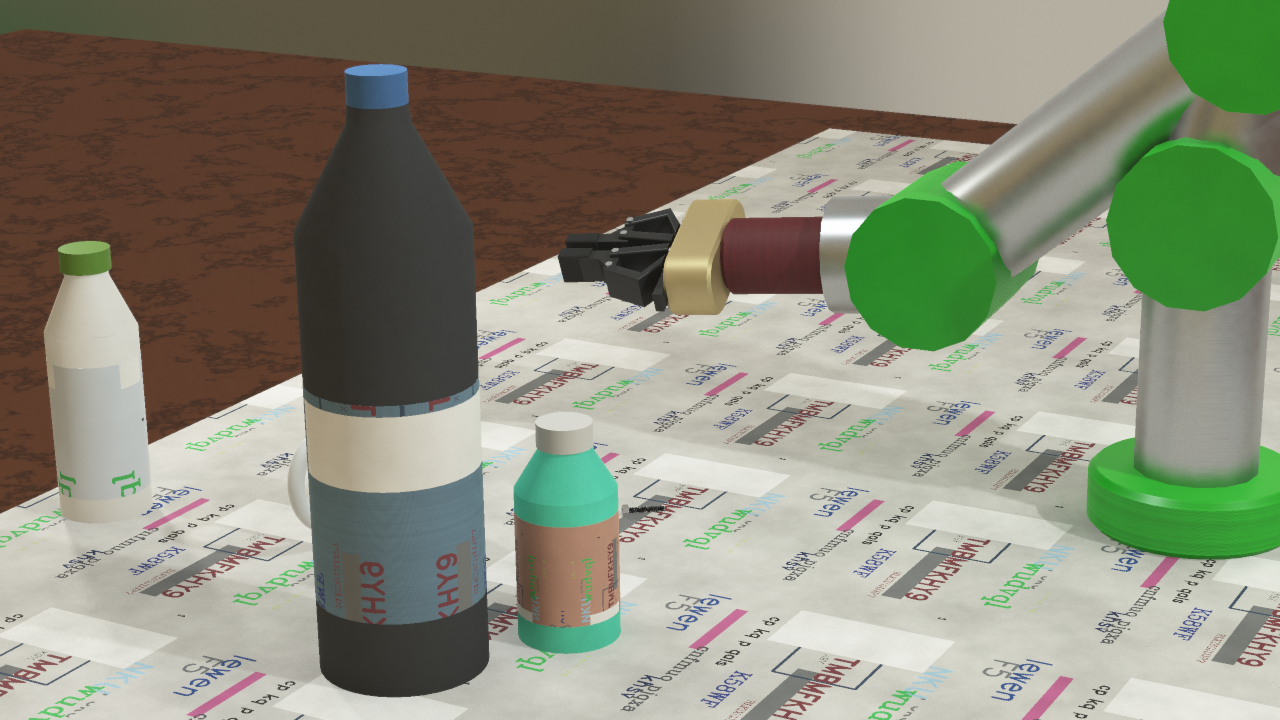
From the lens, the bolt at (644, 509) is about 1.45 m away.
The estimated depth of the bottle at (567, 541) from the camera is 1.24 m.
The camera sees pixel (1195, 654) at a depth of 1.25 m.
From where the picture was taken, pixel (761, 144) is about 5.73 m away.
Along the camera's viewing axis, pixel (1211, 47) is 1.29 m out.
Measured from the camera, pixel (293, 406) is 1.65 m away.
Of the two, pixel (444, 302) and pixel (902, 427), the one nearest the camera is pixel (444, 302).
Measured from the camera, pixel (391, 328) is 1.16 m away.
